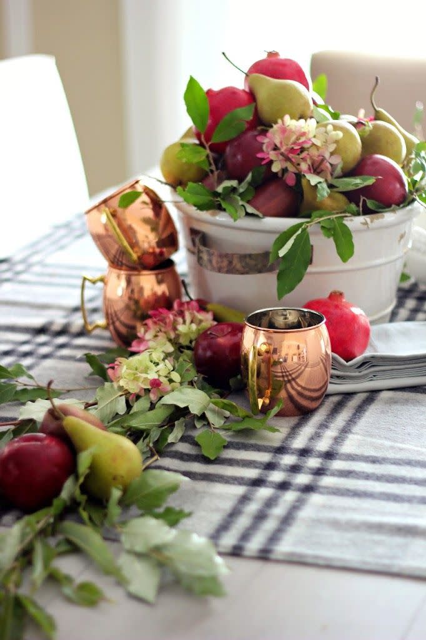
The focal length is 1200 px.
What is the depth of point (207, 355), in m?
1.291
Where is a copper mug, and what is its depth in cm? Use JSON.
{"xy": [286, 359], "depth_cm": 121.0}
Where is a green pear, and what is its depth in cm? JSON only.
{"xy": [105, 457], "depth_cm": 108.9}
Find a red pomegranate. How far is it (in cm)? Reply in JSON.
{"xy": [343, 324], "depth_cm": 130.0}
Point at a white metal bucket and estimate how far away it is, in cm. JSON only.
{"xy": [321, 272], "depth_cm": 137.3}
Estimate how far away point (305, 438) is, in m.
1.207
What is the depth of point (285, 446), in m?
1.192
